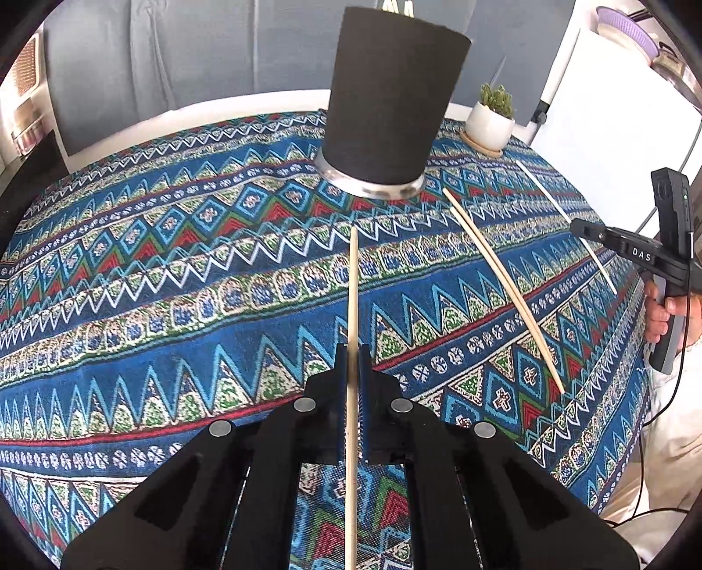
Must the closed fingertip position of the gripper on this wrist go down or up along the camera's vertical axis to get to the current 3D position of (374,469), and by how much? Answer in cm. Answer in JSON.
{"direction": "down", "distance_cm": 6.0}

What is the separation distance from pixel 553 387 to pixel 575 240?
258 mm

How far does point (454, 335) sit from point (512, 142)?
54.6 cm

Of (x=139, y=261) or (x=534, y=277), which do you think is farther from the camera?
(x=534, y=277)

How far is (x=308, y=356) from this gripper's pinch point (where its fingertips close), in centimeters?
2.7

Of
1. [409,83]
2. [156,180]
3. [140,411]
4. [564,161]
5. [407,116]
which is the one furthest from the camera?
[564,161]

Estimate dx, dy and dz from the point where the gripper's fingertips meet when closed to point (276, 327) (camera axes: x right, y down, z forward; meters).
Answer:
(-0.042, -0.010, 0.021)

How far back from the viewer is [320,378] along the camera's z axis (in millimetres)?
96

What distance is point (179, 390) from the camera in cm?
11.9

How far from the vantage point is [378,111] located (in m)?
0.173

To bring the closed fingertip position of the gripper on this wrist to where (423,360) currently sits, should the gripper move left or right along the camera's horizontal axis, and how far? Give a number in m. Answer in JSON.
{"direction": "right", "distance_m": 0.045}

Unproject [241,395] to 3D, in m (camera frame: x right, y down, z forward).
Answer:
(-0.057, 0.058, 0.126)

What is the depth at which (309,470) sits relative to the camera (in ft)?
0.363

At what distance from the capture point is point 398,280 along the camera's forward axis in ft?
0.608

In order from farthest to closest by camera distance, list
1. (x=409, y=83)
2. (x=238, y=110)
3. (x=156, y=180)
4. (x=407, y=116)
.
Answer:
(x=238, y=110)
(x=156, y=180)
(x=407, y=116)
(x=409, y=83)

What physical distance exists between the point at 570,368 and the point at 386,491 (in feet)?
0.595

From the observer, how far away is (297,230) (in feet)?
0.639

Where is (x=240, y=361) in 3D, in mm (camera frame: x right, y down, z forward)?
(-60, 41, 137)

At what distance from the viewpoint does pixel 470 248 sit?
0.219 metres

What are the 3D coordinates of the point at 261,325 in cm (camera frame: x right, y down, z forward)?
(-5.1, 2.3, 15.1)

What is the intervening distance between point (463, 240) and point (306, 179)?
153mm

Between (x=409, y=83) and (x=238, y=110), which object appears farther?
(x=238, y=110)

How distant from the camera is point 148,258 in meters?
0.160

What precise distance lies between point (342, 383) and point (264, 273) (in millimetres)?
103

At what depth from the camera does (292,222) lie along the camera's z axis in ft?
0.650

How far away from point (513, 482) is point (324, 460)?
54mm

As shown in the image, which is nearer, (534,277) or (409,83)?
(409,83)
